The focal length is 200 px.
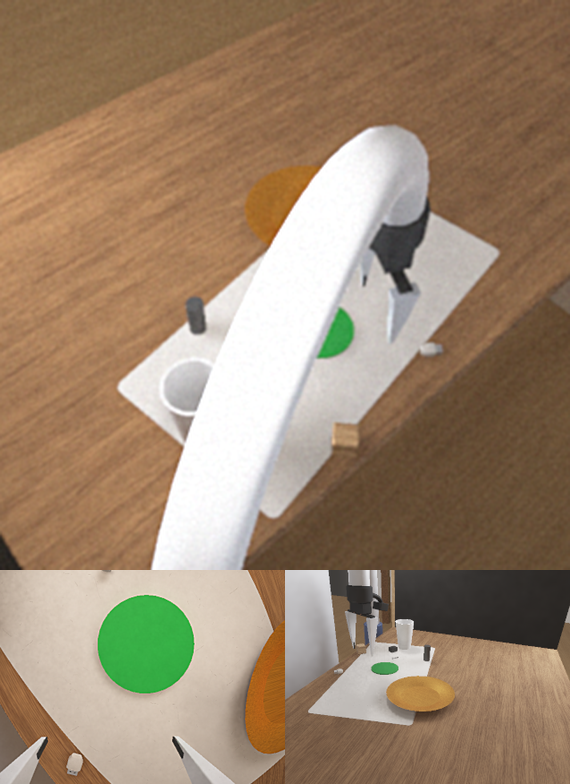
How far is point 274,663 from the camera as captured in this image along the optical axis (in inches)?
8.57

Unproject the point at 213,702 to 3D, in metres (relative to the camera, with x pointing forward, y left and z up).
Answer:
(0.218, -0.080, -0.029)

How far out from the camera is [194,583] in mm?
181

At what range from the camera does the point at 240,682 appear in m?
0.218

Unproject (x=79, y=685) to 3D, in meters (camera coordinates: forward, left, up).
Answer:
(0.186, 0.059, -0.008)

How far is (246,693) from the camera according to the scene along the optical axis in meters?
0.224

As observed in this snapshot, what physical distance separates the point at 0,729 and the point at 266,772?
29.70 inches

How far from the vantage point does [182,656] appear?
0.632 ft

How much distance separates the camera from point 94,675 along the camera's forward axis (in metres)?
0.186

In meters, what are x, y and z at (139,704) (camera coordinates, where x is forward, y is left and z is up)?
(0.202, 0.003, -0.027)

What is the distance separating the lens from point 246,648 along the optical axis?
0.209 m

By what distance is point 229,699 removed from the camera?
0.221 meters

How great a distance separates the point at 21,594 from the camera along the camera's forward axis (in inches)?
6.04
